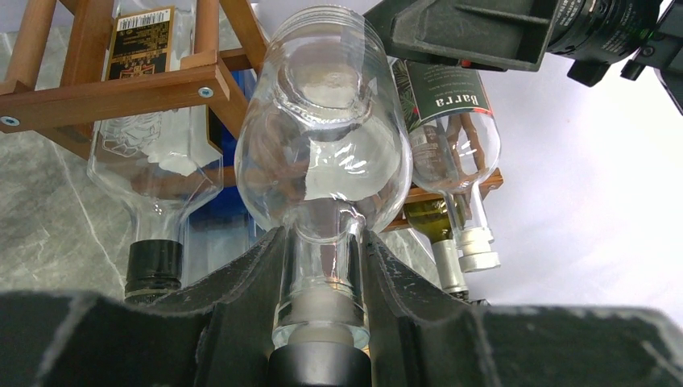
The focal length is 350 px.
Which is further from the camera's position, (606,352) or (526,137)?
(526,137)

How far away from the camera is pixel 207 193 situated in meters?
0.24

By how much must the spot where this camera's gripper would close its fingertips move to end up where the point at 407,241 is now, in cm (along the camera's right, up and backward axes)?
(12.5, -6.3, -46.6)

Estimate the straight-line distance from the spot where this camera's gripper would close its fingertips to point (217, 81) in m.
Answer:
0.10

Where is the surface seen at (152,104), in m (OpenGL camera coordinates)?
(-0.102, 0.049, -0.186)

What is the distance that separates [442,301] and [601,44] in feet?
0.87

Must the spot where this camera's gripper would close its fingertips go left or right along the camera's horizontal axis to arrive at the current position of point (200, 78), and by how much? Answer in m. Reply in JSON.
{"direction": "left", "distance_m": 0.065}

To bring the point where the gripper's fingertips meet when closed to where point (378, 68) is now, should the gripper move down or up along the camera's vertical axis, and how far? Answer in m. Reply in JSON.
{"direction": "up", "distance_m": 0.080}

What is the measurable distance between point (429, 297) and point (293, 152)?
87 mm

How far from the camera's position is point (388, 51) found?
7.52 inches

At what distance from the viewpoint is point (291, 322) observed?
4.48 inches

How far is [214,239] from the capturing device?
1.267ft

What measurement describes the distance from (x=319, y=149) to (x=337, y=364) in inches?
3.17

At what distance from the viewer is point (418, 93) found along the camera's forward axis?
31.6cm

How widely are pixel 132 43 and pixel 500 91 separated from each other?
1.501 feet

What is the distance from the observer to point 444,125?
30.1 cm

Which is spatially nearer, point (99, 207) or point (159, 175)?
point (159, 175)

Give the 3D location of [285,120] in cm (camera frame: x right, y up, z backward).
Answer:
(-2.3, 3.2, -14.7)

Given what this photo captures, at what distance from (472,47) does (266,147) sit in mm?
122

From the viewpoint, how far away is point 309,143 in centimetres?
14.2

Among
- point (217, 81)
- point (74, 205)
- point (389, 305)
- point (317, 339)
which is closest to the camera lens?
point (389, 305)

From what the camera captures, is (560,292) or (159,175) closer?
(159,175)

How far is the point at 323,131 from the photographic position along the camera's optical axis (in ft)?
0.47

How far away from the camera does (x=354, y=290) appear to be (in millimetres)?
126

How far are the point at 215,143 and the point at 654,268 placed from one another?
641 millimetres

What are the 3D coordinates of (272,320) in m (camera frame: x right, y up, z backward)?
(-0.021, -0.039, -0.109)

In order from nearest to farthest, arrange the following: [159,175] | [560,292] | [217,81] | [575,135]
[217,81] < [159,175] < [575,135] < [560,292]
